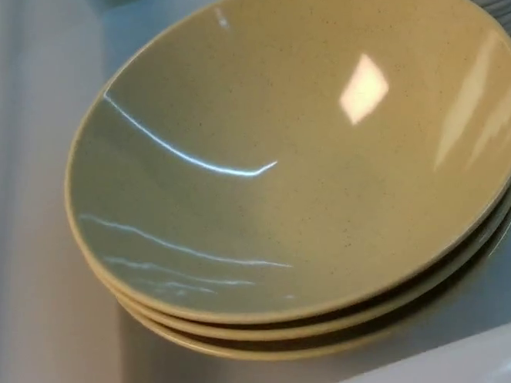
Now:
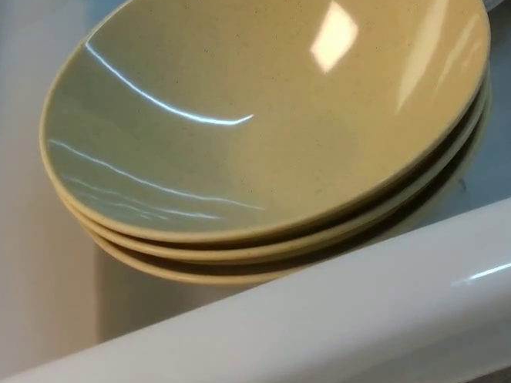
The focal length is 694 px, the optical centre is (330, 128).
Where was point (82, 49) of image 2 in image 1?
[101, 101]
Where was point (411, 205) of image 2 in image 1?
[450, 280]
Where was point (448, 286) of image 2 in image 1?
out of view
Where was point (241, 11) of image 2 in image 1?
[266, 50]
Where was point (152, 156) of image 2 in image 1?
[177, 206]
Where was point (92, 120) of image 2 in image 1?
[116, 172]
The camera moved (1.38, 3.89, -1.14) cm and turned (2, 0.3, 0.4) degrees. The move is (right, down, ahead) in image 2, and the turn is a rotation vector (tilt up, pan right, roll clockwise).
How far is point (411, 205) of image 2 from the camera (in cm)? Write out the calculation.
Same point in image 1: (450, 280)
Lens distortion: small
Without the rotation = (450, 280) rotated by (-2, -0.3, -0.4) degrees = (448, 305)
Disparity in y = 305 - 205 = 100 px
Pixels from centre = 305 - 128 = 177 px
Depth = (focal length × move down - pixels from centre × move ahead) / disparity = (694 × 3.89 - 177 × (-1.14)) / 100 = (2699.66 - (-201.78)) / 100 = 2901.44 / 100 = 29.0 cm
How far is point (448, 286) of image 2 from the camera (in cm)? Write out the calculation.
Same point in image 1: out of view, so can't triangulate
Estimated depth ≈ 20.4 cm
